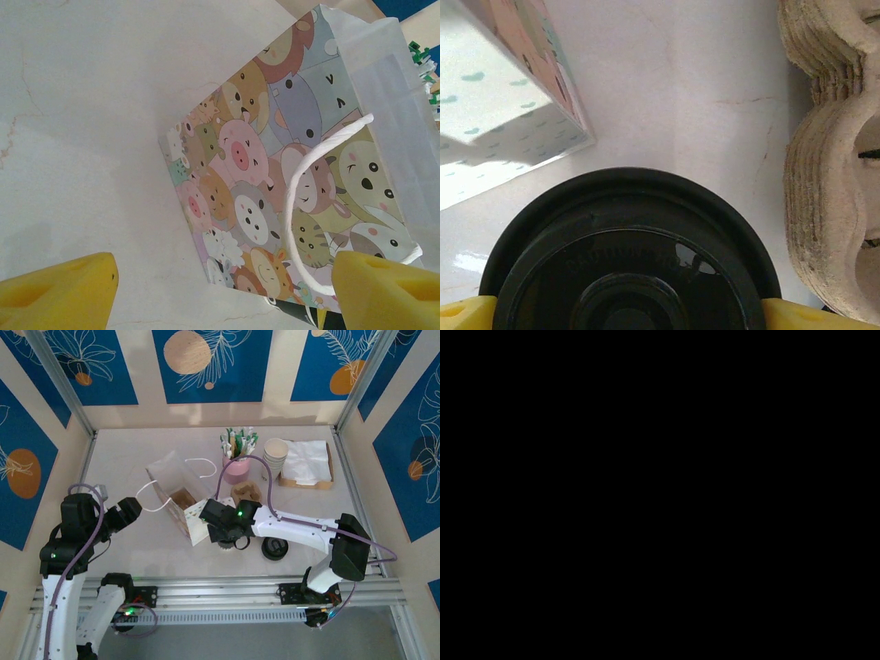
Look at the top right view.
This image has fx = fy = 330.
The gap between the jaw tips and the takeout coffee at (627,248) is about 2.4cm.
